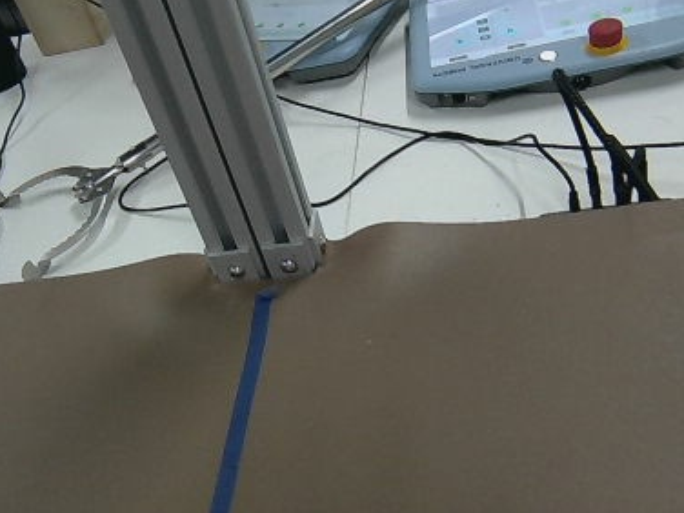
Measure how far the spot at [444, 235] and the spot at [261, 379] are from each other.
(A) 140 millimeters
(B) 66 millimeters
(A) 140 millimeters
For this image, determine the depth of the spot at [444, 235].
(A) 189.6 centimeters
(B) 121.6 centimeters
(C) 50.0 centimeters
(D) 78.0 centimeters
(C) 50.0 centimeters
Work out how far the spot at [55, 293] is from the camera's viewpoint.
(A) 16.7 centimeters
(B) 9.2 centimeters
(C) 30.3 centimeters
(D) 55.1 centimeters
(D) 55.1 centimeters
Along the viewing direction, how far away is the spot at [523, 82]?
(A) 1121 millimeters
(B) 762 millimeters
(B) 762 millimeters
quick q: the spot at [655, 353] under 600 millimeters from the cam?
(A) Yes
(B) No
(A) Yes
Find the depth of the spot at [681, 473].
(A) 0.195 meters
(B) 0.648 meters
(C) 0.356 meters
(C) 0.356 meters
